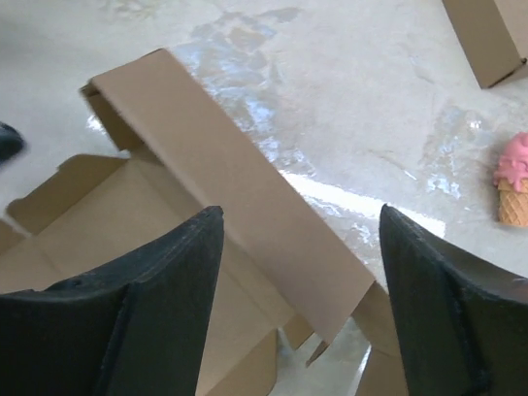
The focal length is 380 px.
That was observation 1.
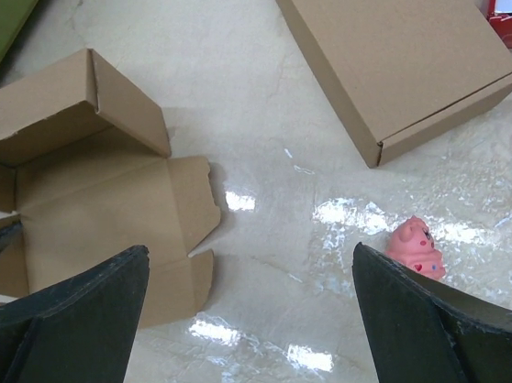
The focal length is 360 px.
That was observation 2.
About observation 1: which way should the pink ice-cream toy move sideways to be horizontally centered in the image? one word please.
left
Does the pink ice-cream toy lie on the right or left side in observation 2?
right
